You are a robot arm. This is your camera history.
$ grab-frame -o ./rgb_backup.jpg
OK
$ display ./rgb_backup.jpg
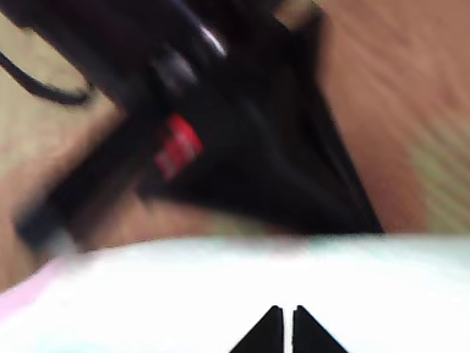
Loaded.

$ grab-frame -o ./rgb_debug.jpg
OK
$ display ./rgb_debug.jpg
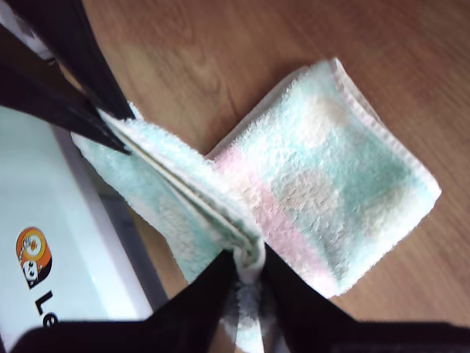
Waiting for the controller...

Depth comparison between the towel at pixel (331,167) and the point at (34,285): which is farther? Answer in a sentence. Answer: The farther one is the point at (34,285).
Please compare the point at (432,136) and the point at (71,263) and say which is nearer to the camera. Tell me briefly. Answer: Going with the point at (432,136).
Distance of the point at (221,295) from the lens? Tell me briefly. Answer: Estimated at 3.5 in.
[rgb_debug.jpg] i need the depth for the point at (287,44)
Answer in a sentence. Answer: It's roughly 9.4 in from the lens.
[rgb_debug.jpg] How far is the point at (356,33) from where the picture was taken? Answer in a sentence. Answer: The point at (356,33) sits about 8.8 in away.
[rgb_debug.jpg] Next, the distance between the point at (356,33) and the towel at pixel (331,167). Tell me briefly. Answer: Just about 3.4 in.
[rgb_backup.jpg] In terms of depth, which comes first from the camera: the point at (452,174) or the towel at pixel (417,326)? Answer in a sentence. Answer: It's the towel at pixel (417,326).
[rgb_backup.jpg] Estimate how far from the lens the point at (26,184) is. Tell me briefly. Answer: 12.2 in, roughly.
